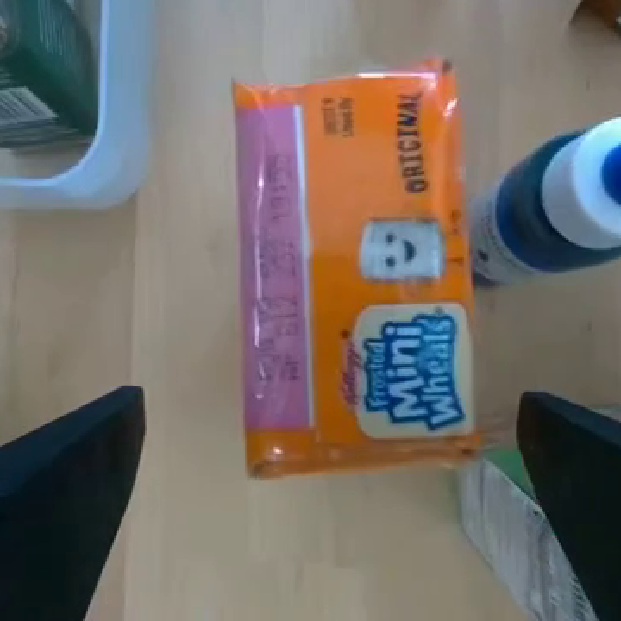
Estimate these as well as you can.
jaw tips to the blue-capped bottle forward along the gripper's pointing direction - 25 mm
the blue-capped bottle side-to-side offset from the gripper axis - right 58 mm
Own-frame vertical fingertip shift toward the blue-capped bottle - up
